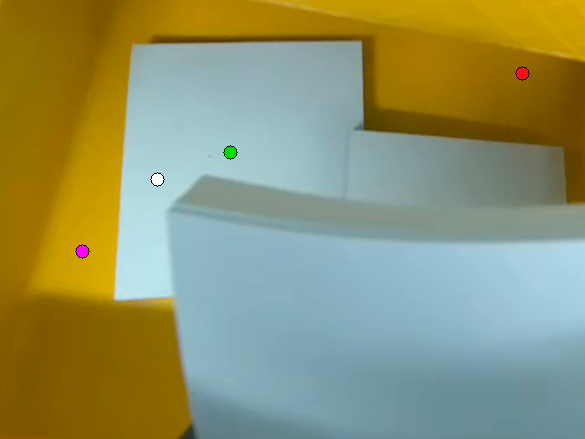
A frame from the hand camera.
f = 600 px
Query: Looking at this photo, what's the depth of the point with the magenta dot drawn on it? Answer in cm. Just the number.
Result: 22.1
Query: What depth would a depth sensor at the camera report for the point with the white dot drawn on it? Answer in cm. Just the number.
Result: 20.7
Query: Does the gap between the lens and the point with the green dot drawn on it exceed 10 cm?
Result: yep
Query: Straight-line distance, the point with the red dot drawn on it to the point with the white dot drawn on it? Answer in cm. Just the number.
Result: 13.2
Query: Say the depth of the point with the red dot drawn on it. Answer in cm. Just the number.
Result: 21.0
